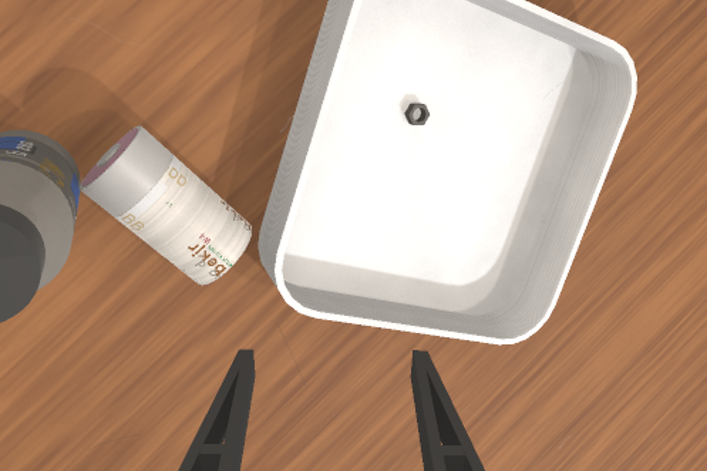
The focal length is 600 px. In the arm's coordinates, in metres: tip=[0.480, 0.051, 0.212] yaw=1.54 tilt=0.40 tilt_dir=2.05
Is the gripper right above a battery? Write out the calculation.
Battery: pixel (168, 207)
Spot straight below the gripper: (214, 183)
Error right in the image ≈ -0.022 m
Error up in the image ≈ 0.001 m
Image right, in the arm's axes = (cos(yaw), sin(yaw)) = (cos(1.54), sin(1.54)) = (0.031, 1.000)
Image up, in the arm's axes = (-sin(yaw), cos(yaw)) = (-1.000, 0.031)
Move = error right × image right + error up × image up = -0.022 × (0.031, 1.000) + 0.001 × (-1.000, 0.031) = (-0.002, -0.022) m
Target = tip + move = (0.480, 0.051) + (-0.002, -0.022) = (0.478, 0.029) m
Length of the move = √((-0.002)² + (-0.022)²) = 0.022 m
Lined up (within 0.02 m)? 0.022 ≥ 0.02, so no
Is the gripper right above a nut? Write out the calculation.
Nut: pixel (423, 115)
Spot straight below the gripper: (214, 183)
Error right in the image ≈ 0.098 m
Error up in the image ≈ 0.027 m
Image right, in the arm's axes = (cos(yaw), sin(yaw)) = (cos(1.54), sin(1.54)) = (0.031, 1.000)
Image up, in the arm's axes = (-sin(yaw), cos(yaw)) = (-1.000, 0.031)
Move = error right × image right + error up × image up = 0.098 × (0.031, 1.000) + 0.027 × (-1.000, 0.031) = (-0.024, 0.099) m
Target = tip + move = (0.480, 0.051) + (-0.024, 0.099) = (0.456, 0.150) m
Length of the move = √((-0.024)² + 0.099²) = 0.102 m
Lined up (within 0.02 m)? 0.102 ≥ 0.02, so no
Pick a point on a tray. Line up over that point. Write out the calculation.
Tray: pixel (450, 182)
Spot straight below the gripper: (214, 183)
Error right in the image ≈ 0.116 m
Error up in the image ≈ -0.008 m
Image right, in the arm's axes = (cos(yaw), sin(yaw)) = (cos(1.54), sin(1.54)) = (0.031, 1.000)
Image up, in the arm's axes = (-sin(yaw), cos(yaw)) = (-1.000, 0.031)
Move = error right × image right + error up × image up = 0.116 × (0.031, 1.000) + (-0.008) × (-1.000, 0.031) = (0.012, 0.116) m
Target = tip + move = (0.480, 0.051) + (0.012, 0.116) = (0.492, 0.167) m
Length of the move = √(0.012² + 0.116²) = 0.117 m
Already lined up (within 0.02 m)? 0.117 ≥ 0.02, so no
